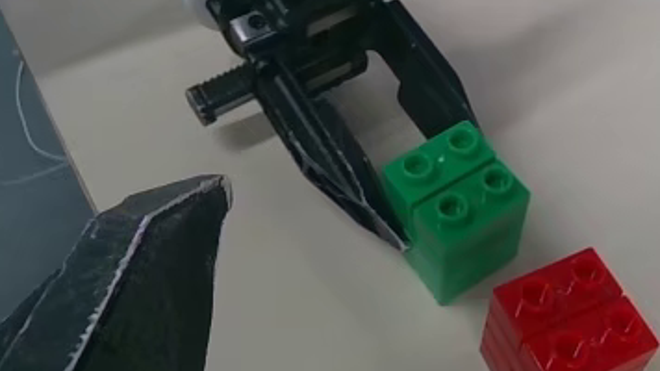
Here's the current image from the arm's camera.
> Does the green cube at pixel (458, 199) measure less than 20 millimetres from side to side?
No.
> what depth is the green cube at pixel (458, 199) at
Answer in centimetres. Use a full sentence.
The estimated depth of the green cube at pixel (458, 199) from the camera is 20.5 centimetres.
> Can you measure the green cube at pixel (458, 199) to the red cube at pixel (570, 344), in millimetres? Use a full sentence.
The estimated distance from the red cube at pixel (570, 344) to the green cube at pixel (458, 199) is 48 millimetres.
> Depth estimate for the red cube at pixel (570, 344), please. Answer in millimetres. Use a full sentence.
The camera sees the red cube at pixel (570, 344) at a depth of 182 millimetres.
